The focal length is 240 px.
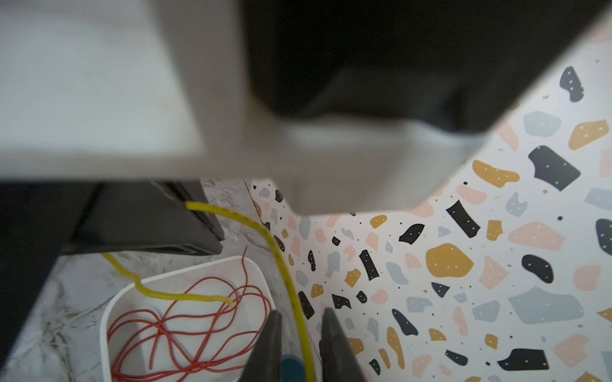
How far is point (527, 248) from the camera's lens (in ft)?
1.161

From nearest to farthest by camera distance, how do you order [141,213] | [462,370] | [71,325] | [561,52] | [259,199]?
[561,52], [141,213], [71,325], [462,370], [259,199]

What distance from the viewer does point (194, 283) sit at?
1.399 ft

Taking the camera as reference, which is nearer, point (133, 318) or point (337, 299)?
point (133, 318)

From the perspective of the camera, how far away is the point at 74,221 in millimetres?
49

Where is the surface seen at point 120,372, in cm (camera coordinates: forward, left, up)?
(31.0, 23.3, -21.2)

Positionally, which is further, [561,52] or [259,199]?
[259,199]

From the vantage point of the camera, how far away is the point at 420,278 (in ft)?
1.430

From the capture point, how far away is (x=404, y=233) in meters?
0.449

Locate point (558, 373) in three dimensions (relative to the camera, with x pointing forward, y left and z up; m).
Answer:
(0.341, -0.337, -0.228)

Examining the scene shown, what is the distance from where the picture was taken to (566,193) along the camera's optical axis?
32.8 cm

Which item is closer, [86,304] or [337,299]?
[86,304]

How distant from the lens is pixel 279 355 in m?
0.081

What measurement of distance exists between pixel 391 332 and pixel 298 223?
0.278 metres

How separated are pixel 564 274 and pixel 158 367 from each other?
560 mm

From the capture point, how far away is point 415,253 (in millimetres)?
439

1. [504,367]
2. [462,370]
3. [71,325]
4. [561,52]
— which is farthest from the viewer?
[462,370]

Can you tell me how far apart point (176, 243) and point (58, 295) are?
1.226ft

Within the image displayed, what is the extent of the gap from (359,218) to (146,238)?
1.500 ft

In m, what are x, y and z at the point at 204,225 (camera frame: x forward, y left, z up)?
(0.104, 0.043, -0.013)

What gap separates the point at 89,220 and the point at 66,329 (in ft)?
1.272

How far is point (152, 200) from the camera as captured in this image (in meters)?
0.070

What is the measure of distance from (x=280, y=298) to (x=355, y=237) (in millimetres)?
212
